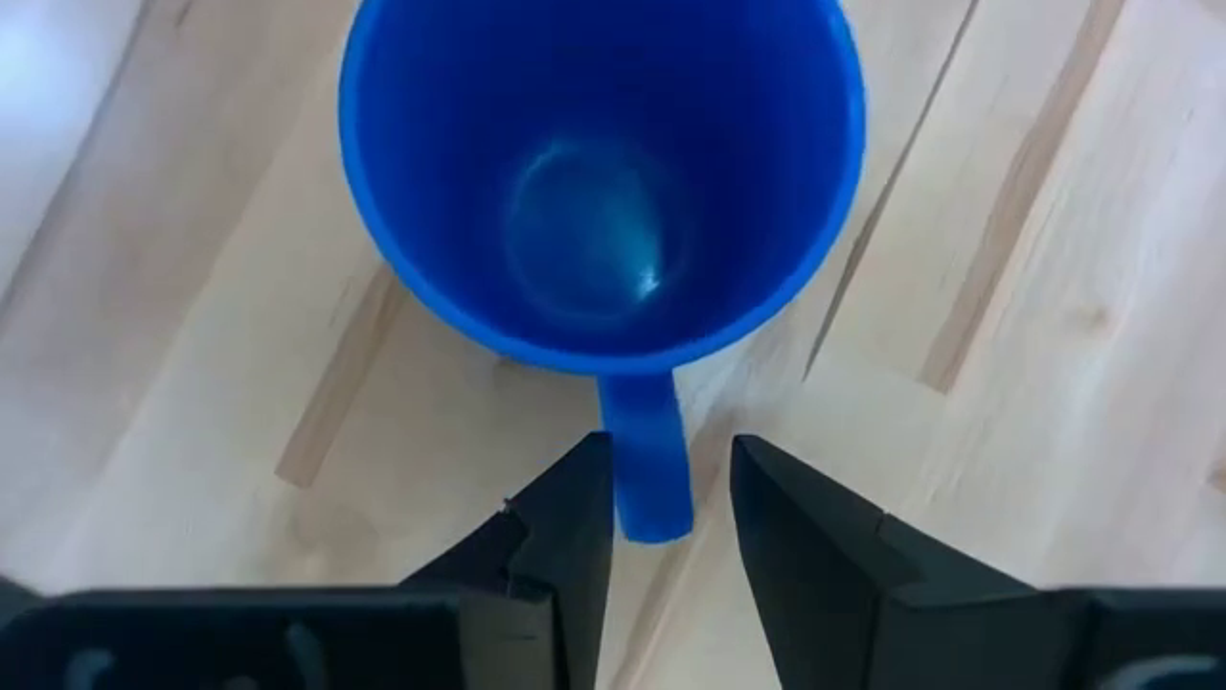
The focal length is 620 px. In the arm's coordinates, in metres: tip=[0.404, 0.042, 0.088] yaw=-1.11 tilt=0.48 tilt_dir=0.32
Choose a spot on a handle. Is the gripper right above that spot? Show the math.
Handle: pixel (640, 411)
Going straight down, the gripper lands at: (672, 458)
Error right in the image ~ -0.006 m
Error up in the image ~ 0.008 m
Image right, in the arm's axes = (cos(yaw), sin(yaw)) = (cos(-1.11), sin(-1.11)) = (0.445, -0.896)
Image up, in the arm's axes = (-sin(yaw), cos(yaw)) = (0.896, 0.445)
Move = error right * image right + error up * image up = -0.006 * (0.445, -0.896) + 0.008 * (0.896, 0.445) = (0.004, 0.009) m
Target = tip + move = (0.404, 0.042) + (0.004, 0.009) = (0.408, 0.051) m
Distance to move = sqrt(0.004**2 + 0.009**2) = 0.010 m
Lined up (within 0.02 m)? 0.010 < 0.02, so yes
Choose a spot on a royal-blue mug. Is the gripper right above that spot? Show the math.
Royal-blue mug: pixel (602, 146)
Going straight down, the gripper lands at: (672, 458)
Error right in the image ~ -0.011 m
Error up in the image ~ 0.088 m
Image right, in the arm's axes = (cos(yaw), sin(yaw)) = (cos(-1.11), sin(-1.11)) = (0.445, -0.896)
Image up, in the arm's axes = (-sin(yaw), cos(yaw)) = (0.896, 0.445)
Move = error right * image right + error up * image up = -0.011 * (0.445, -0.896) + 0.088 * (0.896, 0.445) = (0.074, 0.049) m
Target = tip + move = (0.404, 0.042) + (0.074, 0.049) = (0.478, 0.091) m
Distance to move = sqrt(0.074**2 + 0.049**2) = 0.089 m
Lined up (within 0.02 m)? 0.089 >= 0.02, so no
